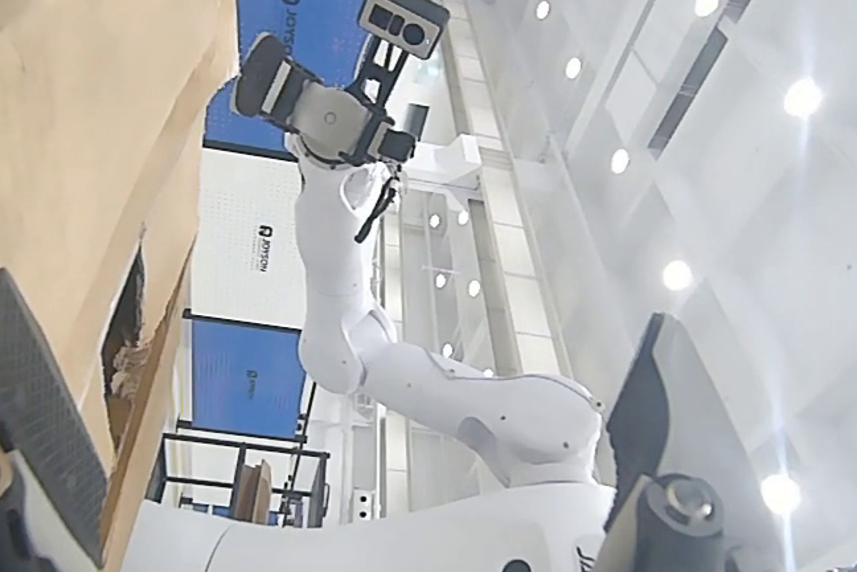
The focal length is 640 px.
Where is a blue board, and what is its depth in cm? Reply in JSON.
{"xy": [250, 381], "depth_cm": 433.6}
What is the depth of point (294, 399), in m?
4.315
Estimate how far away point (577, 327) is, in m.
6.076
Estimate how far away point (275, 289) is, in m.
4.181
